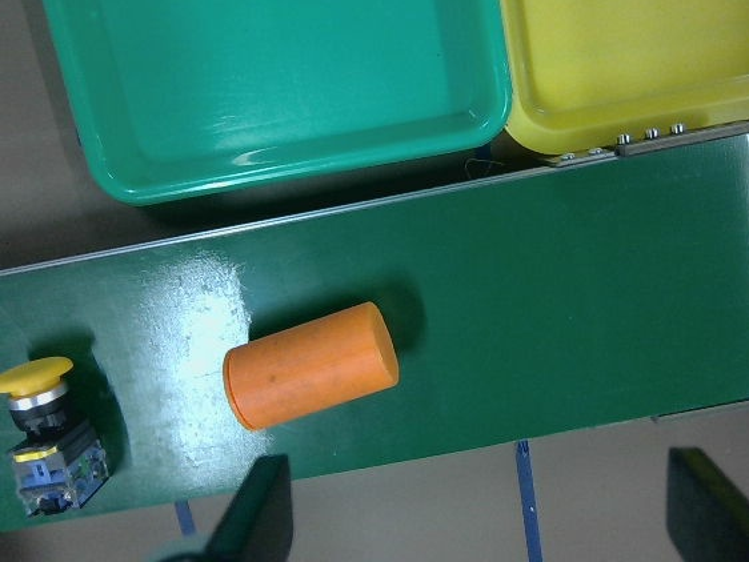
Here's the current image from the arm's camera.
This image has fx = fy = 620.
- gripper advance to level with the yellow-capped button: 0.15 m.
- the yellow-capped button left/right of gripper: Left.
